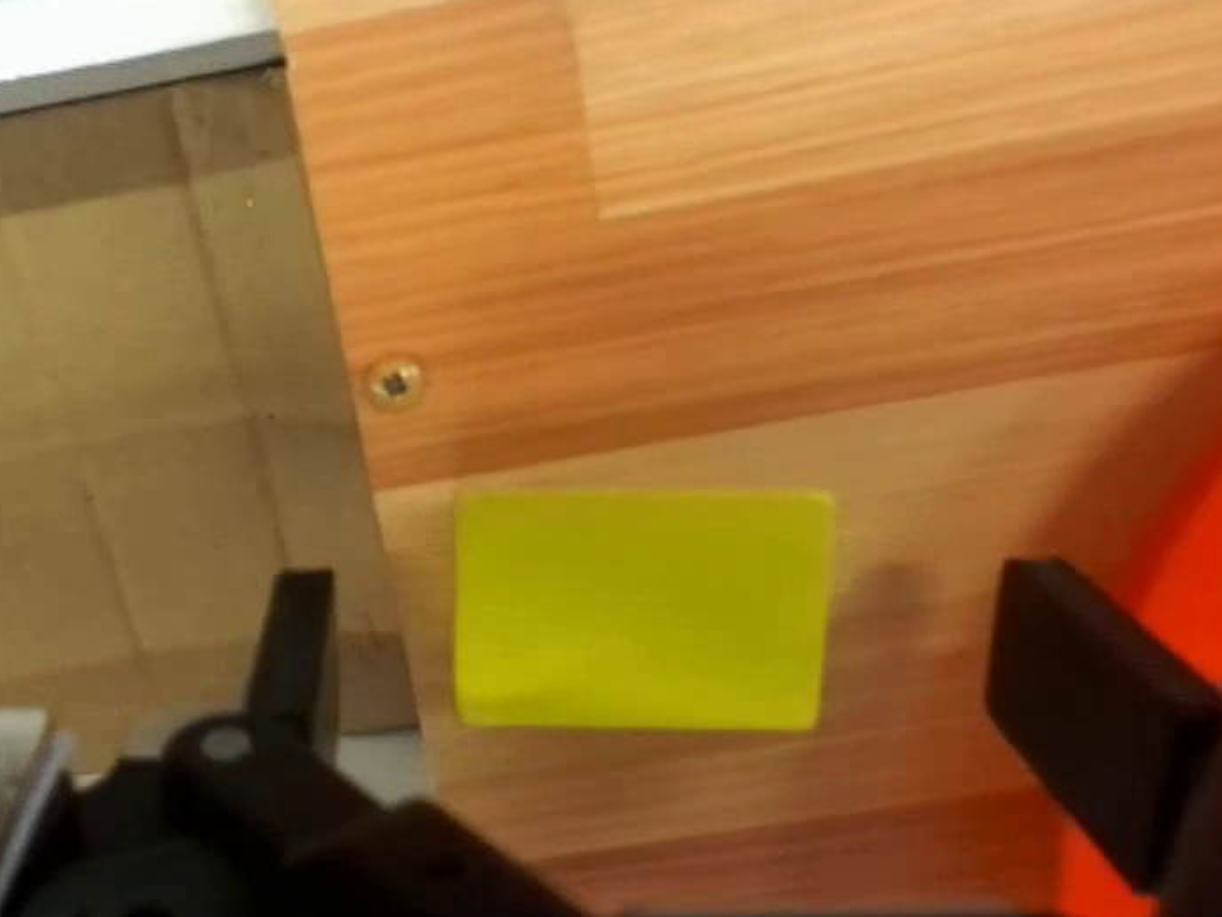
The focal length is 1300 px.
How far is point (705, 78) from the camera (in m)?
0.160
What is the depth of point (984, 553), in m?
0.177
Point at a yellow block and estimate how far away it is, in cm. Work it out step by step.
Location: (638, 596)
Edge pixels: (456, 610), (827, 610)
Span in pixels = 827 - 456 = 371 px
Real span ≈ 5.1 cm
Depth = focal length * real span / span in pixels = 1300 * 5.1 / 371 = 17.9 cm
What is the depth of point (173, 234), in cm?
24.7
